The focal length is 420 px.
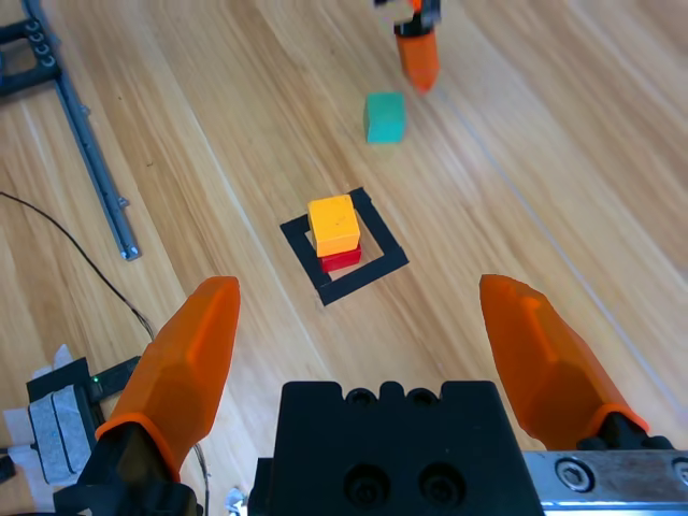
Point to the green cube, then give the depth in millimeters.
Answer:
(385, 117), 459 millimeters

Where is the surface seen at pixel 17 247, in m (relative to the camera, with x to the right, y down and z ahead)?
(-0.342, -0.020, 0.436)

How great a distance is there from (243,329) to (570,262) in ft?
1.166

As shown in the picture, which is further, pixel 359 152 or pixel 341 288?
pixel 359 152

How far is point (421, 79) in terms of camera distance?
1.185 ft

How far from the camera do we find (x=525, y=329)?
114 mm

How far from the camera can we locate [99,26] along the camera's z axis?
53.5 cm

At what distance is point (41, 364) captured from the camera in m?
0.401

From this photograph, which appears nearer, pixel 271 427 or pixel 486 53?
pixel 271 427

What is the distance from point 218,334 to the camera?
115 millimetres

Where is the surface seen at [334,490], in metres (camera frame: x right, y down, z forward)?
(-0.001, 0.034, 0.064)

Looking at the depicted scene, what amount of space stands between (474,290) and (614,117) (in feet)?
0.996

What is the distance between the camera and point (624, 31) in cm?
56.9

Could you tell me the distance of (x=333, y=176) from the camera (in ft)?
1.571

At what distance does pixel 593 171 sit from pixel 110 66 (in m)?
0.602

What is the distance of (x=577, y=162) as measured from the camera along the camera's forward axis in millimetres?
499

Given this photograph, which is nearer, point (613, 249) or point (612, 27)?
point (613, 249)

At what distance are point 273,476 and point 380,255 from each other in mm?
391
